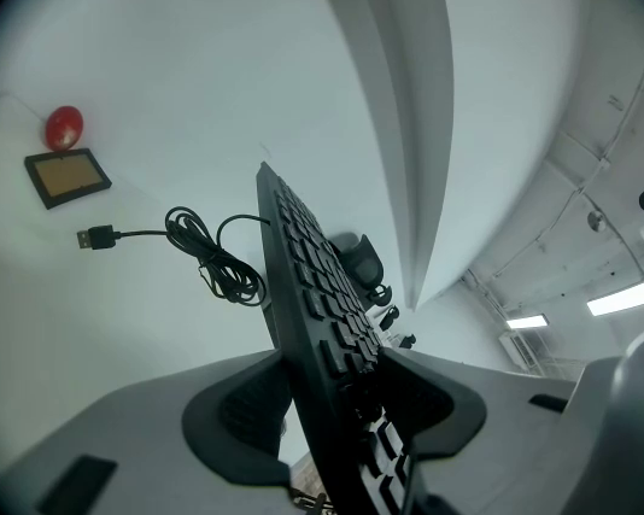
Between pixel (441, 309) and pixel (404, 164), which is further from where the shot was taken? pixel (441, 309)
Pick the nearer of pixel (218, 132) and pixel (284, 135). pixel (218, 132)
Tell me the distance from the camera to pixel (265, 107). 11.1 inches
please estimate depth for pixel (239, 173) 14.2 inches
What's the distance to pixel (199, 115) from the camera position? 9.6 inches
How far is pixel (404, 164) away from pixel (199, 115)? 21.9 inches
